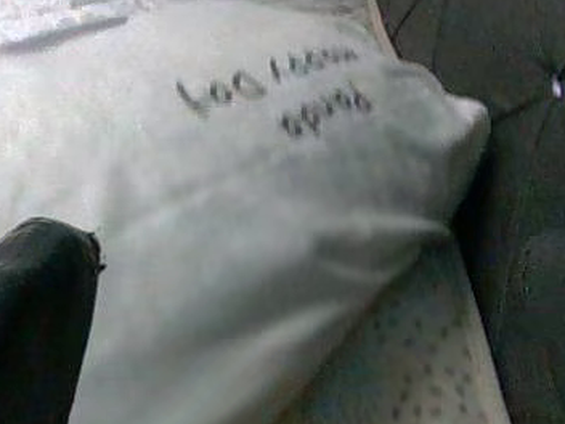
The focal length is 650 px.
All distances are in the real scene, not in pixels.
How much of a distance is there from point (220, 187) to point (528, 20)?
0.29 m

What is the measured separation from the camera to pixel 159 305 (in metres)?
0.29

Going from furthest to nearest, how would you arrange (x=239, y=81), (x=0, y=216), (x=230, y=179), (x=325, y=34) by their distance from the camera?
1. (x=325, y=34)
2. (x=239, y=81)
3. (x=230, y=179)
4. (x=0, y=216)

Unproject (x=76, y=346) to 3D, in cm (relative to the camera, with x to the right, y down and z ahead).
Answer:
(-2.9, 1.9, 9.2)

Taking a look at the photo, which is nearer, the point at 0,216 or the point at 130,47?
the point at 0,216

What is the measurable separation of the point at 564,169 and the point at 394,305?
15.9 cm

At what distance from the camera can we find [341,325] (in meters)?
0.37

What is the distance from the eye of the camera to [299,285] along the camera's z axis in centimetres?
33.9

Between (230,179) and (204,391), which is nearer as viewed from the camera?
(204,391)

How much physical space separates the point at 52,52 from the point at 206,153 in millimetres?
145

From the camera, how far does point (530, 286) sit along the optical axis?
0.341 ft

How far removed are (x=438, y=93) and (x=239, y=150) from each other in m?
0.22

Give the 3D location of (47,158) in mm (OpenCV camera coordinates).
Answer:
(-114, -26, 314)

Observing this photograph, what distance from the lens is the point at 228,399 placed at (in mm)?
293

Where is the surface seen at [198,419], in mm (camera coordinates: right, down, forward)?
(-36, 88, 278)

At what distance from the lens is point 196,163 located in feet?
1.12

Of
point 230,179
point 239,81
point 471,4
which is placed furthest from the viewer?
point 471,4

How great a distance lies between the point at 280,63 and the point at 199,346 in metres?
0.21

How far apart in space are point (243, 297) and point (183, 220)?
47 millimetres

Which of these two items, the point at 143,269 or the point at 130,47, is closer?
the point at 143,269

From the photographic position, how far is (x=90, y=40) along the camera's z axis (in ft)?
1.43

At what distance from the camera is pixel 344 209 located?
38.2cm

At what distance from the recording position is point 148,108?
35.7cm
